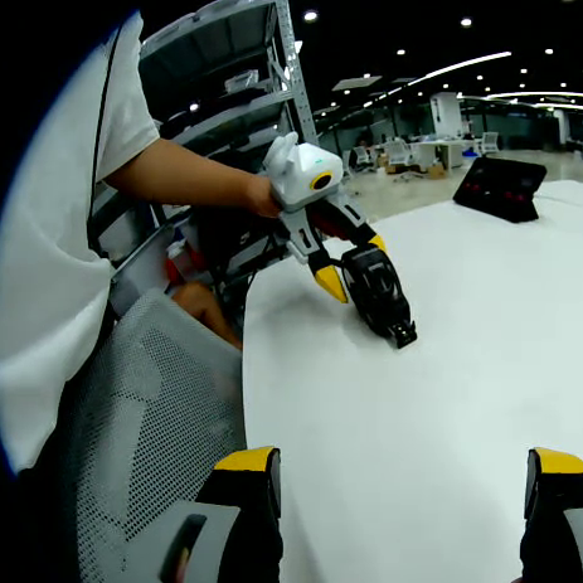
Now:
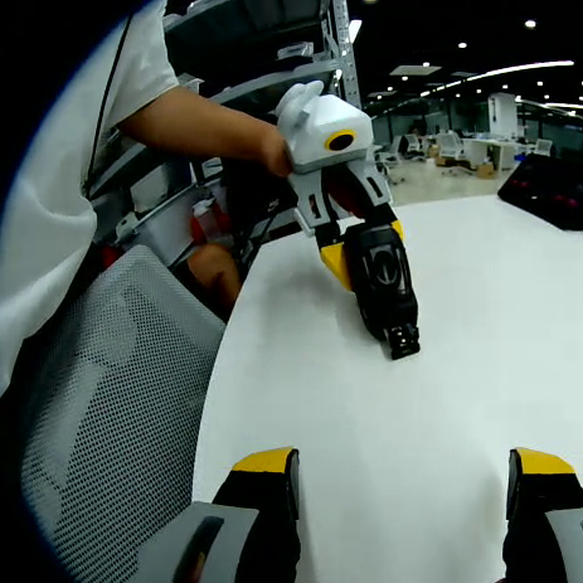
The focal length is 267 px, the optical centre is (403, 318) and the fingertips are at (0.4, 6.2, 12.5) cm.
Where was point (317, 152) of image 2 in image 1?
[304, 193]
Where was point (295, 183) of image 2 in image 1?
[286, 220]
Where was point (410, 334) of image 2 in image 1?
[408, 327]
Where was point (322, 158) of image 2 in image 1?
[308, 196]
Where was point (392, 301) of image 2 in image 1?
[389, 305]
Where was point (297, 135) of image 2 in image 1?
[285, 180]
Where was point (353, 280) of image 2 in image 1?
[353, 293]
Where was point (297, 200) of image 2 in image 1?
[290, 235]
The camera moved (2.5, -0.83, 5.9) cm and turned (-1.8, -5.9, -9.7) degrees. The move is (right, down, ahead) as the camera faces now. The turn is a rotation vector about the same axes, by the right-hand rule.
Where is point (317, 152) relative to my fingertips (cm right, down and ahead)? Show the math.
Same point in image 1: (304, 193)
Lens distortion: too large to triangulate
Estimated depth ≈ 19.0 cm
Right of the camera ≈ -7.4 cm
Down from the camera ≈ -14.3 cm
Offset = (right, down, depth) - fingertips = (-7.4, -14.3, 19.0) - (0.4, 6.2, 12.5) = (-7.8, -20.5, 6.5) cm
Would the fingertips close on that exact spot? no
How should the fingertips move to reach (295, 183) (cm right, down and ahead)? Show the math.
Same point in image 1: (286, 220)
Lens distortion: too large to triangulate
Estimated depth ≈ 21.9 cm
Right of the camera ≈ -10.5 cm
Down from the camera ≈ -13.1 cm
Offset = (right, down, depth) - fingertips = (-10.5, -13.1, 21.9) - (0.4, 6.2, 12.5) = (-10.9, -19.3, 9.4) cm
Would the fingertips close on that exact spot? no
